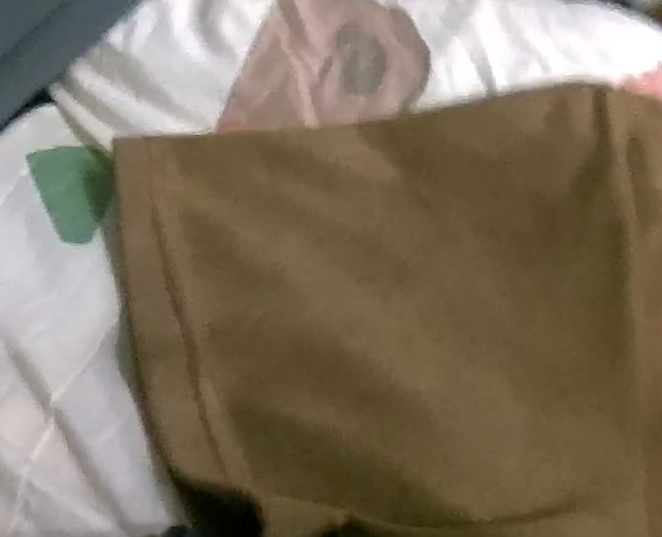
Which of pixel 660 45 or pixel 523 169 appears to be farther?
pixel 660 45

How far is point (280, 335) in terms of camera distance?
189 millimetres

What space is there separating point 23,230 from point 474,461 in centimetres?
17.0

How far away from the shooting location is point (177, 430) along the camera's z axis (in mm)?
168

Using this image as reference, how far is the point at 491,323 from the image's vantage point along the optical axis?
0.204 metres

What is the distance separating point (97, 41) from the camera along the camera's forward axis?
25.7 cm

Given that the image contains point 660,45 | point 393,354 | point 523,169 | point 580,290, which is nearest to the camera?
point 393,354

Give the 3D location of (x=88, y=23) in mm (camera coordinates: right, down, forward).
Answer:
(-96, -106, 247)

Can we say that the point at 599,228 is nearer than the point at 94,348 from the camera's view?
No

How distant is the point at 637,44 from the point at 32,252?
30.9cm

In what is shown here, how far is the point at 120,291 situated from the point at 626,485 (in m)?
0.169

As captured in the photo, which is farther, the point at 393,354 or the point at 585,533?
the point at 393,354

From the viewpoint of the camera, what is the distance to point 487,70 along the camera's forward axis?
273 mm

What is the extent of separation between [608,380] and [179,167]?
0.163 m

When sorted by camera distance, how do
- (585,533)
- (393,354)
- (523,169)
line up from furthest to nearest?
(523,169) → (393,354) → (585,533)

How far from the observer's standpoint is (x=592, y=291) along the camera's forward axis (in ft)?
0.709

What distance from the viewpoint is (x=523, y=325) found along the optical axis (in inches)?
8.07

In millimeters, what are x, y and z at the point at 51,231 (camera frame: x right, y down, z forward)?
(-98, -16, 219)

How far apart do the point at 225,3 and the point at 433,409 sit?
0.642ft

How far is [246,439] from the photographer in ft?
0.556

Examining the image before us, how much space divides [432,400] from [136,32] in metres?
0.196

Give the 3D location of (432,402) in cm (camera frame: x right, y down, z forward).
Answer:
(2.8, 3.6, 17.7)

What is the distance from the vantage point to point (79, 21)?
24.3cm
